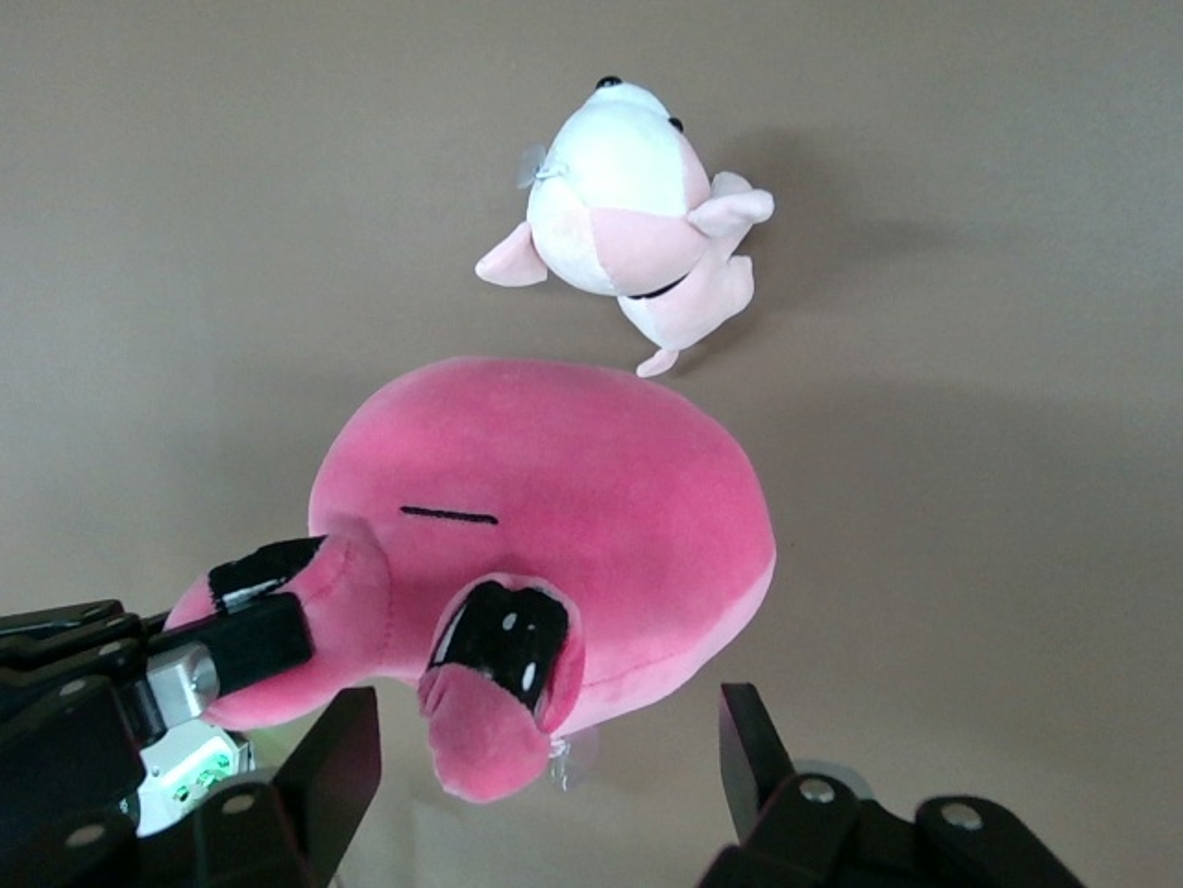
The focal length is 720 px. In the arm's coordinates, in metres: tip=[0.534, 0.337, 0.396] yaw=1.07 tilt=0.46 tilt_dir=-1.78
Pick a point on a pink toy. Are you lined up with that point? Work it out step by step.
Pink toy: at (544, 546)
Spot straight below the gripper: (690, 548)
Gap right in the image ≈ -0.046 m
Gap up in the image ≈ 0.002 m
Image right, in the arm's axes = (cos(yaw), sin(yaw)) = (cos(1.07), sin(1.07)) = (0.480, 0.877)
Image up, in the arm's axes = (-sin(yaw), cos(yaw)) = (-0.877, 0.480)
Move = gap right * image right + gap up * image up = -0.046 * (0.480, 0.877) + 0.002 * (-0.877, 0.480) = (-0.024, -0.039) m
New position = tip + move = (0.534, 0.337) + (-0.024, -0.039) = (0.510, 0.298) m
Length of the move = sqrt((-0.024)^2 + (-0.039)^2) = 0.046 m
Lined up (within 0.02 m)? 0.046 >= 0.02, so no
